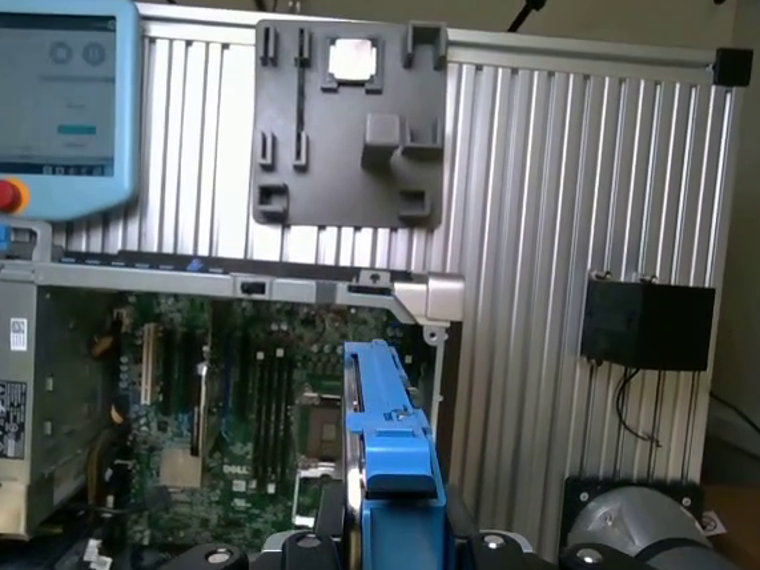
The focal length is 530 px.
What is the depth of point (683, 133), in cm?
58.0
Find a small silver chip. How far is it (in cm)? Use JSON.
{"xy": [356, 60], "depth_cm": 54.9}
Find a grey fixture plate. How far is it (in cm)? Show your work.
Position in the image: (349, 127)
Edge pixels: (344, 225), (351, 23)
Span in pixels = √((351 - 344)² + (225 - 23)²) = 202 px
Real span ≈ 21.7 cm
Depth = focal length · real span / span in pixels = 530 · 21.7 / 202 = 56.9 cm
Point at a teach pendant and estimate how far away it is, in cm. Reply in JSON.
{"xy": [32, 99], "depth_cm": 53.5}
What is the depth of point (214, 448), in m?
0.577
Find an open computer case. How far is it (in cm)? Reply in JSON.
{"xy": [405, 294], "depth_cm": 41.7}
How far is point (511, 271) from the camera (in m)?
0.586
